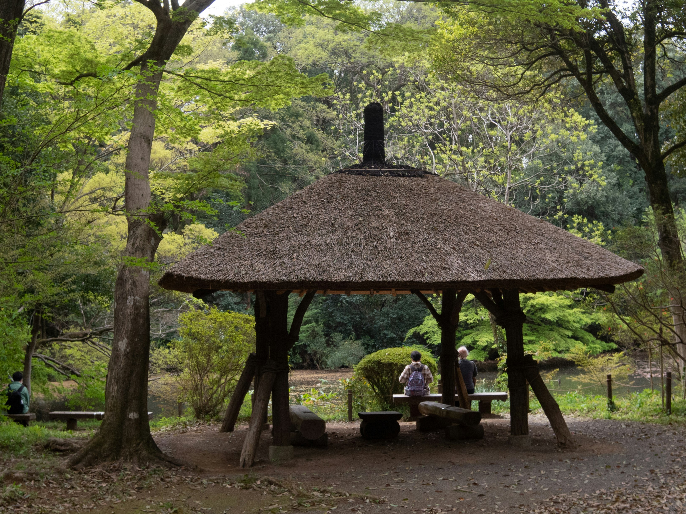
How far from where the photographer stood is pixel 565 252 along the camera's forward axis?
28.1 ft

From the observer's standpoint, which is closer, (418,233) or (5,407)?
(418,233)

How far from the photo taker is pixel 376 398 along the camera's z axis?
516 inches

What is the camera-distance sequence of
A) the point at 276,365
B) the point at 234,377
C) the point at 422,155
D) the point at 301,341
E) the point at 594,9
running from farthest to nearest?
the point at 301,341, the point at 422,155, the point at 234,377, the point at 594,9, the point at 276,365

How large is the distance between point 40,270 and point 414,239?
319 inches

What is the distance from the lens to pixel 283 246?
816cm

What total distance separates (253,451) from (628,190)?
77.9 ft

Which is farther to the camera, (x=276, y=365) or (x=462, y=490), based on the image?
(x=276, y=365)

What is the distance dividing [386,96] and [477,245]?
1478cm

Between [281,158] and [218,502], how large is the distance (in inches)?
842

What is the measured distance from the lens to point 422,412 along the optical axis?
1049cm

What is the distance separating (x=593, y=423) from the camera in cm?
1081

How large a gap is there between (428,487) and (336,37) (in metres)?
23.3

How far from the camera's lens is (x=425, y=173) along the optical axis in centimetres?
1019

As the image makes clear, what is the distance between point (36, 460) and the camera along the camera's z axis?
7.95 metres

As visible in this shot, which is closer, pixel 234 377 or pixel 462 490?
pixel 462 490

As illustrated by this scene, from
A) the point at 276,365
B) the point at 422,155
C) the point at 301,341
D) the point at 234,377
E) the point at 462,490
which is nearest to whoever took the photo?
the point at 462,490

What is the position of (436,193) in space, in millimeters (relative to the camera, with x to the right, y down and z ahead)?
(1334, -910, 9553)

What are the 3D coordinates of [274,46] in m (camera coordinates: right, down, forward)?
(-3.31, -10.19, 32.10)

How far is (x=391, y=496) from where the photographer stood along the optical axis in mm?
6591

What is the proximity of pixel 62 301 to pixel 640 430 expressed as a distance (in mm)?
10921

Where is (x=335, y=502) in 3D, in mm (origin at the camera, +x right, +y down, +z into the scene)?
(-67, 2305, 6338)

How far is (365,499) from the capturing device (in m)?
6.45
